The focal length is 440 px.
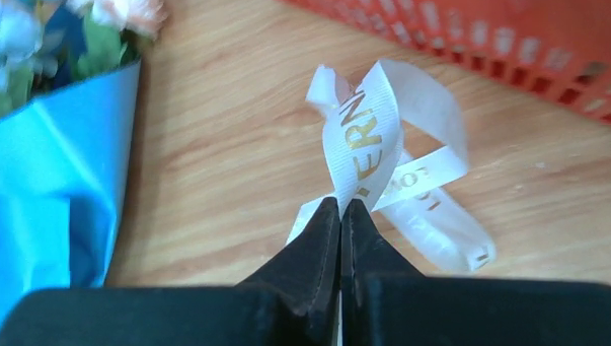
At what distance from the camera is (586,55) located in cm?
19.6

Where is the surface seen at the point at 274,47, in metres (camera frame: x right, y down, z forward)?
(-0.027, -0.111, 0.381)

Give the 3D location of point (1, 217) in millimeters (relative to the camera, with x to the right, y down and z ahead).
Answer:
(-243, 35, 369)

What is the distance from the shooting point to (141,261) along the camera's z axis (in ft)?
1.268

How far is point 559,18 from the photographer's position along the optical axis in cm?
17.7

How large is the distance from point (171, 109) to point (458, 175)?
259 mm

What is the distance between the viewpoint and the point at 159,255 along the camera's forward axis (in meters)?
0.382

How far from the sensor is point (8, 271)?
14.26 inches

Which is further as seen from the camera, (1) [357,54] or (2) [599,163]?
(1) [357,54]

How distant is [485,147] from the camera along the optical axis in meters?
0.308

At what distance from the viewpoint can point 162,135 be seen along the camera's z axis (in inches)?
15.85

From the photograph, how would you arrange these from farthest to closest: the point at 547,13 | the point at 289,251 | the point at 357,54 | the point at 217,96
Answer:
the point at 217,96 → the point at 357,54 → the point at 547,13 → the point at 289,251

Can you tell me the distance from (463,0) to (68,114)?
0.297m

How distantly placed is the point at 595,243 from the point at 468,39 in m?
0.160

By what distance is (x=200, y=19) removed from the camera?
413 mm

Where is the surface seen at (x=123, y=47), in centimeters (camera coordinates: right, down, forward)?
(-15.8, -11.0, 38.7)

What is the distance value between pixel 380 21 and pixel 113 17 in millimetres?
228

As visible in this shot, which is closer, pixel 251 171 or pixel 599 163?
pixel 599 163

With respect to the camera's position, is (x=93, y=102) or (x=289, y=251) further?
(x=93, y=102)

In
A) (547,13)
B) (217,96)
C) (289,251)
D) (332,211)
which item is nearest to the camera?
(289,251)

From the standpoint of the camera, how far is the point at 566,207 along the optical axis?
283mm

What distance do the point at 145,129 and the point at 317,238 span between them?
34.5 centimetres

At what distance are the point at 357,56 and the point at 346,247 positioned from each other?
281 mm
